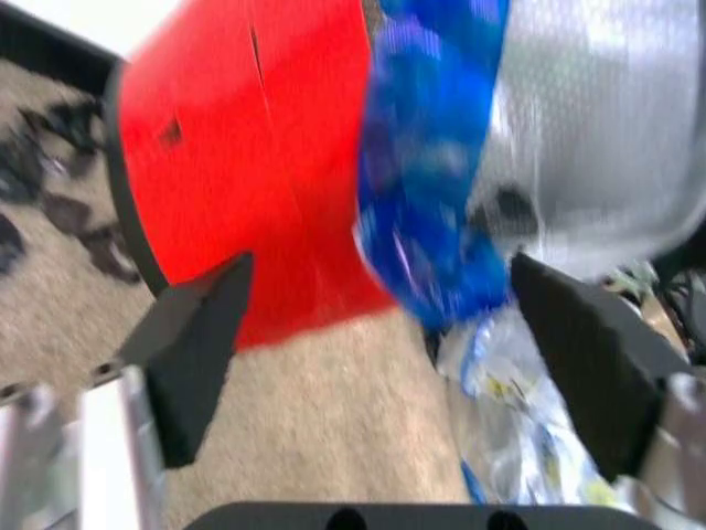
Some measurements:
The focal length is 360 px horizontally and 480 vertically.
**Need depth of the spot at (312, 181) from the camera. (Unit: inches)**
6.4

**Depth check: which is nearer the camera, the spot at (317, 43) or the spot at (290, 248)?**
spot at (317, 43)

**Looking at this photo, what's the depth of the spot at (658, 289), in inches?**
9.7

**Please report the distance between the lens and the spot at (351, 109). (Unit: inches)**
5.9

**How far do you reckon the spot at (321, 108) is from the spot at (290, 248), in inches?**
2.1

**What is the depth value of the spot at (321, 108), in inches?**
6.1

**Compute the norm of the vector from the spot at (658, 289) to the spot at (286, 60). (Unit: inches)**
10.6

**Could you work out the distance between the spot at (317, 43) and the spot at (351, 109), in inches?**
1.0

